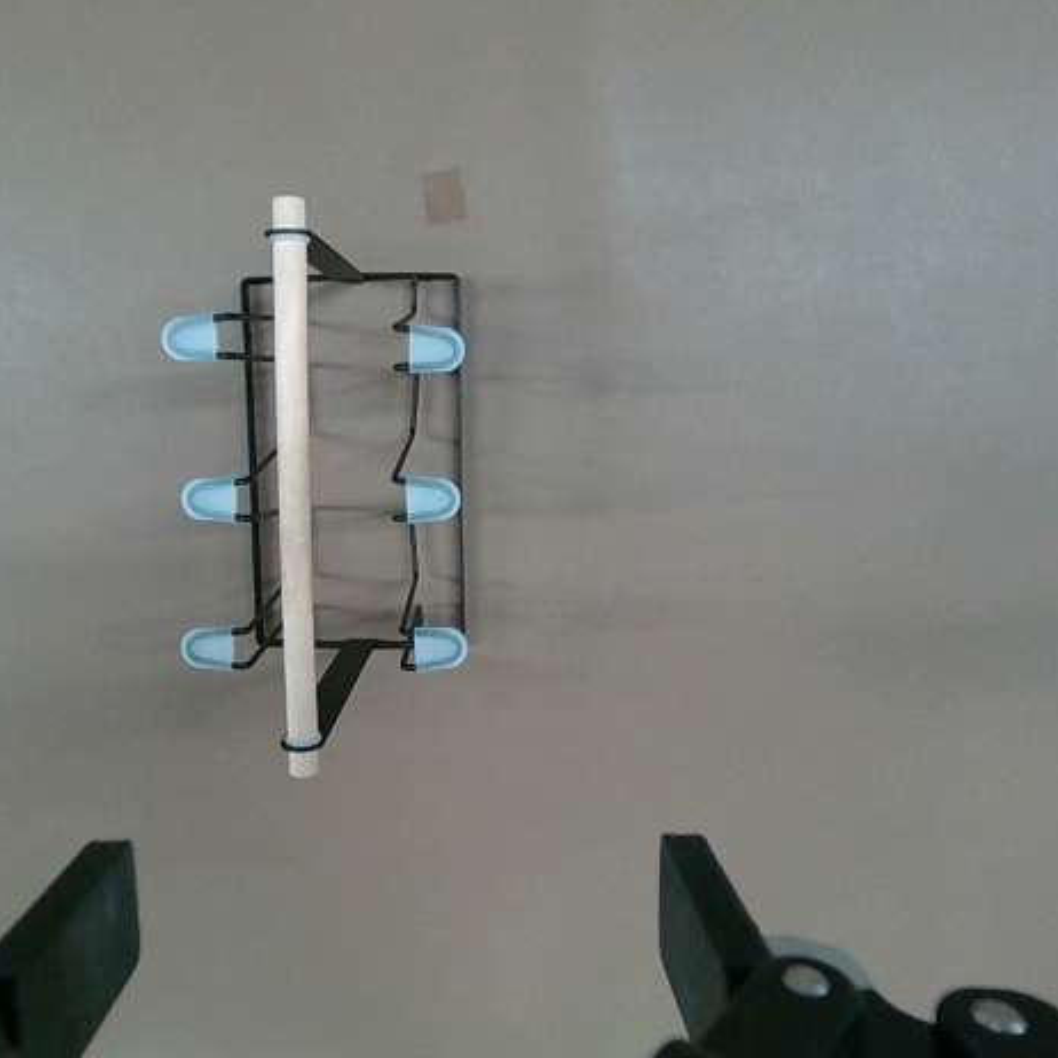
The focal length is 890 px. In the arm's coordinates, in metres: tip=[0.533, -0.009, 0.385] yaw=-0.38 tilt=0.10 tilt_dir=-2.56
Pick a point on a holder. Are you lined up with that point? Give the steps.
Holder: at (337, 498)
Where the gripper would land: (477, 511)
Error right in the picture ≈ -0.086 m
Error up in the picture ≈ 0.011 m
Picture right, in the arm's axes = (cos(yaw), sin(yaw)) = (cos(-0.38), sin(-0.38)) = (0.929, -0.371)
Picture up, in the arm's axes = (-sin(yaw), cos(yaw)) = (0.371, 0.929)
Move = error right × picture right + error up × picture up = -0.086 × (0.929, -0.371) + 0.011 × (0.371, 0.929) = (-0.076, 0.042) m
New position = tip + move = (0.533, -0.009) + (-0.076, 0.042) = (0.457, 0.033) m
Length of the move = √((-0.076)² + 0.042²) = 0.087 m
Lined up (within 0.02 m)? 0.087 ≥ 0.02, so no
